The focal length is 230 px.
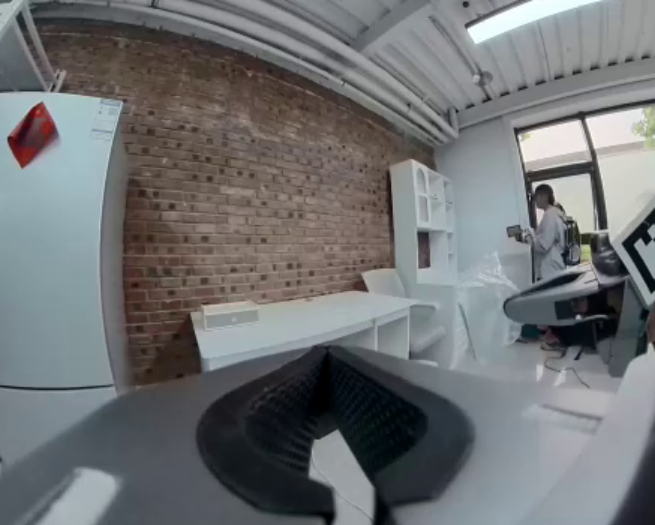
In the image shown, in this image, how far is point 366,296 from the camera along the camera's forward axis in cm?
168.0

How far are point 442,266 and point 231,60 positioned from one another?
2.818 metres

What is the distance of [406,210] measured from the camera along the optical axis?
205.2 cm

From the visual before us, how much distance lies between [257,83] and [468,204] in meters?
2.986

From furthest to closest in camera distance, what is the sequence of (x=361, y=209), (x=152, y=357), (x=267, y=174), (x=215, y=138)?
(x=361, y=209) → (x=267, y=174) → (x=215, y=138) → (x=152, y=357)

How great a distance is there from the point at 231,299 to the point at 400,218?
64.92 inches

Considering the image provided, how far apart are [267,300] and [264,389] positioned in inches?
56.32

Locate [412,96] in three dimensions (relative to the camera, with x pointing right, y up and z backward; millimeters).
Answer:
(866, 1656, -1851)

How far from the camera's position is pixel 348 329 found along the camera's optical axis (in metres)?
1.067

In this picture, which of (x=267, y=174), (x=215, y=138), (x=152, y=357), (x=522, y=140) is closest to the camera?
(x=152, y=357)

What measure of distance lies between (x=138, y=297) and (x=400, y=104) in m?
2.727

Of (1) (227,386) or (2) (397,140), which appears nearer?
(1) (227,386)

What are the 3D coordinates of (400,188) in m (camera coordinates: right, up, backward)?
(0.724, 0.723, -2.087)

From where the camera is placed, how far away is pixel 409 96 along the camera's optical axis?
1843mm

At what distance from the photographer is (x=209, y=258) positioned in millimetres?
1211

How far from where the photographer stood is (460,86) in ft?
6.845

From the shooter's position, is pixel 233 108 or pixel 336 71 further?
pixel 336 71

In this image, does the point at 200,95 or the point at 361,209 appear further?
the point at 361,209

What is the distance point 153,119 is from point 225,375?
153.9cm

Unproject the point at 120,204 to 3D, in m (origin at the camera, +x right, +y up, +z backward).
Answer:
(-0.931, 0.236, -0.792)

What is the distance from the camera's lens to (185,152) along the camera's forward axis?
1.087 meters

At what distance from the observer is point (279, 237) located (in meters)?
1.491

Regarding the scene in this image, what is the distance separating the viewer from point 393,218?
2170 mm
